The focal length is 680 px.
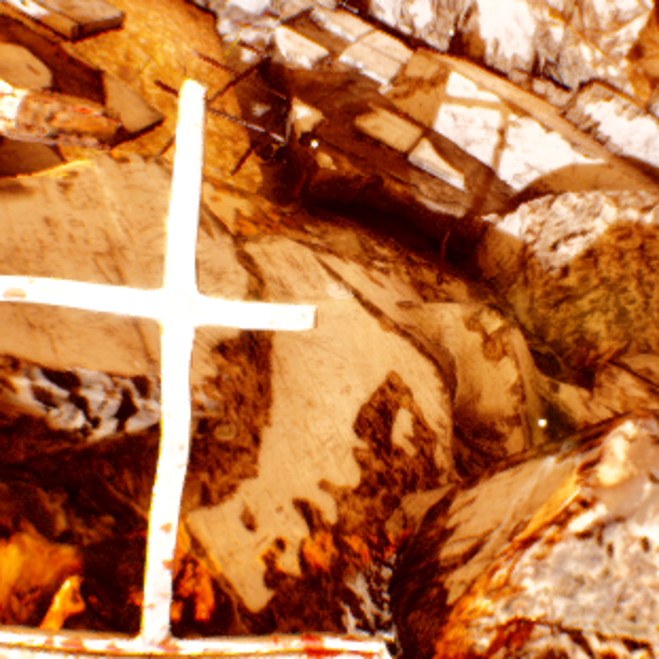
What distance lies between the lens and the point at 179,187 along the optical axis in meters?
1.34

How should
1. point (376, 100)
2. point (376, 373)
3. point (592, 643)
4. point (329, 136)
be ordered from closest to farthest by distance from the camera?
1. point (592, 643)
2. point (376, 373)
3. point (329, 136)
4. point (376, 100)

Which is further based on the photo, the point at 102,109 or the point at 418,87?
the point at 418,87

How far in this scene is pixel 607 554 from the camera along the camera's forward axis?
1790 millimetres

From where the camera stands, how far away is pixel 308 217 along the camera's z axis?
15.2 ft

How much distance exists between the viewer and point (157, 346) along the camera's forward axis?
227 centimetres

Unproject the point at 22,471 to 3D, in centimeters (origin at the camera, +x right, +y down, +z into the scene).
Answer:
(-88, 41, 208)

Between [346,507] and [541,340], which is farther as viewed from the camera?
[541,340]

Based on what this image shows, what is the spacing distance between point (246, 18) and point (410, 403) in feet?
18.0

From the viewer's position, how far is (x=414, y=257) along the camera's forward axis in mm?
4609

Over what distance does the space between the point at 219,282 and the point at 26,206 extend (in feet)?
2.57

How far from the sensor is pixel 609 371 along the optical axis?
12.9 ft

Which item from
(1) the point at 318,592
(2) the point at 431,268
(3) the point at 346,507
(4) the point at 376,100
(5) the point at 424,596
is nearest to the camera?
(5) the point at 424,596

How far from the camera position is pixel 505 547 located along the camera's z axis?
6.45 ft

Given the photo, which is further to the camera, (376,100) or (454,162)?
(376,100)

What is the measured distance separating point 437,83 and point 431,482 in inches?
164

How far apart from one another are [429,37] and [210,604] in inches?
283

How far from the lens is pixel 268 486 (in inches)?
96.2

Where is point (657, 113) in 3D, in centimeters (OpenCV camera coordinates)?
(296, -195, 576)

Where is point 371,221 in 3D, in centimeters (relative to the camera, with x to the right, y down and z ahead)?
(36, -87, 536)

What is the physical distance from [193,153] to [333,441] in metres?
1.64

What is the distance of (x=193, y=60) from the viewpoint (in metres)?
6.24

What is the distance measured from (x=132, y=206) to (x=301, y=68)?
3.52 meters
